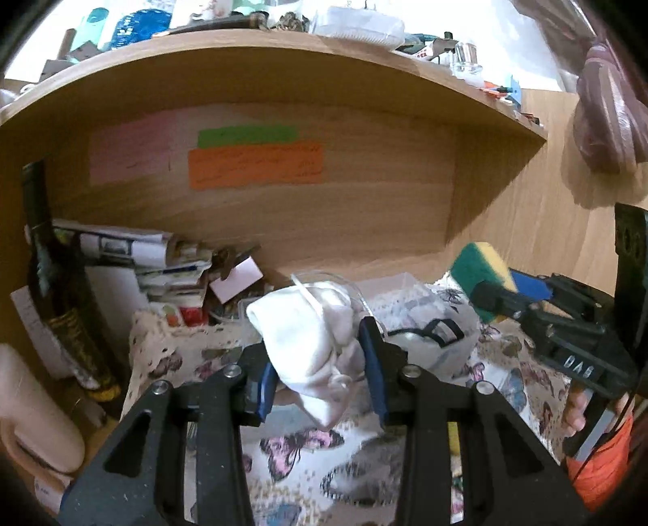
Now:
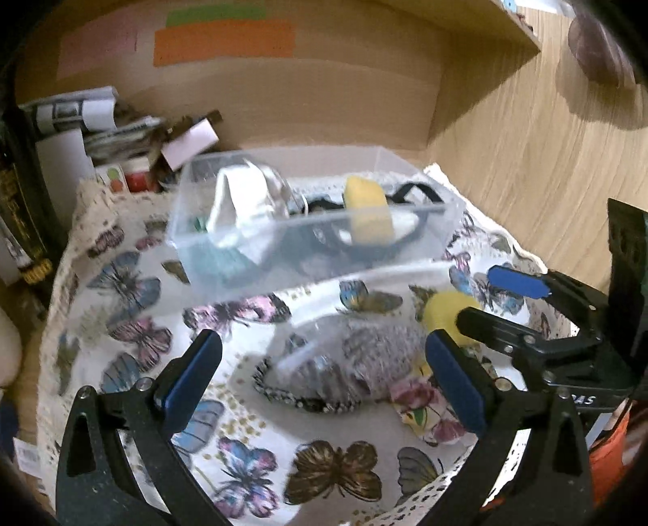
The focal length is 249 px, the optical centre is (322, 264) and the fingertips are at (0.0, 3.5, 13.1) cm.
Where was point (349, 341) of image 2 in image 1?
[389, 459]
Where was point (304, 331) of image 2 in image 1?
[356, 454]
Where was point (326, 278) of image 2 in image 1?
[369, 411]
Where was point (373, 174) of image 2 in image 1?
[402, 302]
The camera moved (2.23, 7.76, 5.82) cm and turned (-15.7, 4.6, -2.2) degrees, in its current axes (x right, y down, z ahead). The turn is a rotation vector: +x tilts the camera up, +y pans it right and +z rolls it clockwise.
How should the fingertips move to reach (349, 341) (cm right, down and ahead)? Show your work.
Match in image 1: (389, 459)
Lens distortion: too large to triangulate
Depth by eye ≈ 17.2 cm
Right of the camera ≈ 2.0 cm
Down from the camera ≈ 5.5 cm
Offset = (right, down, depth) - fingertips = (2.0, 5.5, 17.2) - (0.0, 3.5, 13.1) = (2.0, 2.0, 4.1) cm
Between the fingers? no
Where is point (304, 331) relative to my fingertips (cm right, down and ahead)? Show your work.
Match in image 1: (356, 454)
Lens distortion: too large to triangulate
Depth by eye ≈ 17.4 cm
Right of the camera = (x - centre x) * depth / focal length = (304 - 322) * 17.4 / 249 = -1.3 cm
Down from the camera = (y - centre y) * depth / focal length = (331 - 264) * 17.4 / 249 = 4.7 cm
Offset = (right, down, depth) - fingertips = (-1.3, 4.7, 17.4) - (0.0, 3.5, 13.1) = (-1.3, 1.2, 4.3) cm
Between the fingers? no
